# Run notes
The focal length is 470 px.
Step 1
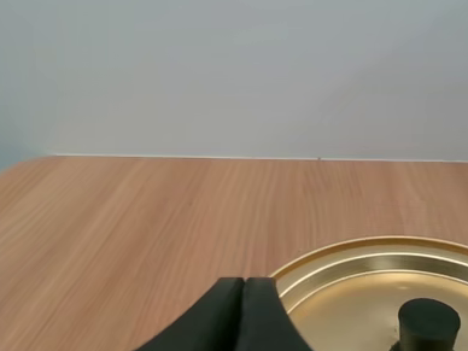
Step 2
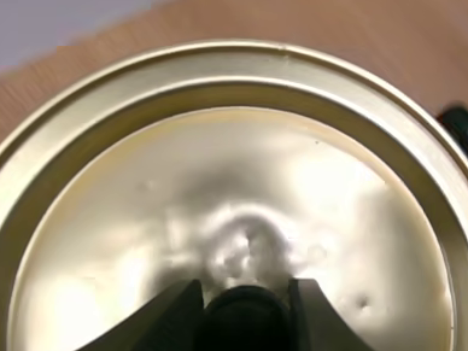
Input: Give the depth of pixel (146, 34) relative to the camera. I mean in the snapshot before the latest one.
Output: 462 mm
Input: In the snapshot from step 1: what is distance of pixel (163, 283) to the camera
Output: 351 mm
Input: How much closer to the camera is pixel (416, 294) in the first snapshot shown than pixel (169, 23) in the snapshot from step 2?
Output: 185 mm
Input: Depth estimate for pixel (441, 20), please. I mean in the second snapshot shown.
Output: 382 mm
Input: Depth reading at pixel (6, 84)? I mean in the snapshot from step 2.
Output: 385 mm
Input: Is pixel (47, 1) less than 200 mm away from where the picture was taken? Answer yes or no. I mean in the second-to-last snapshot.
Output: no
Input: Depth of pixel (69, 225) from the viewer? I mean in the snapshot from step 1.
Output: 430 mm
